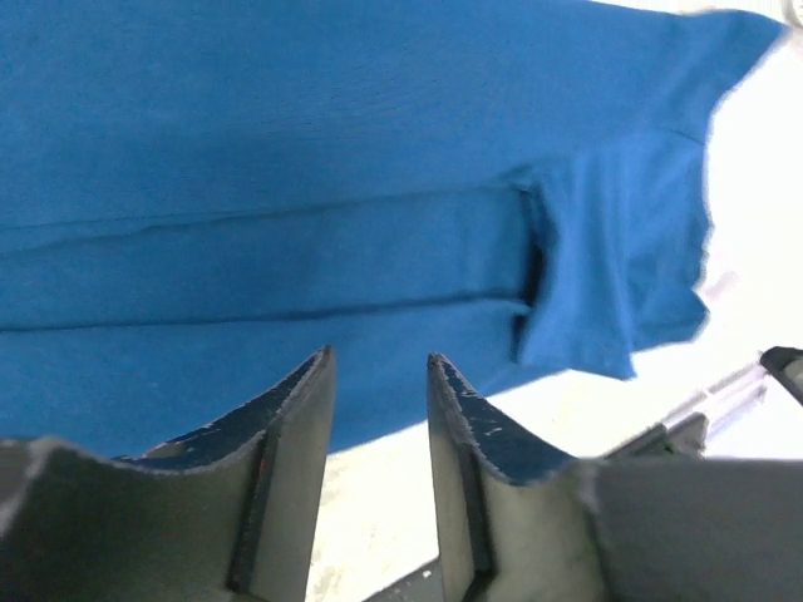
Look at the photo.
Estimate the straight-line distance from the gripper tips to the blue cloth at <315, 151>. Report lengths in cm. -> 10.8 centimetres.
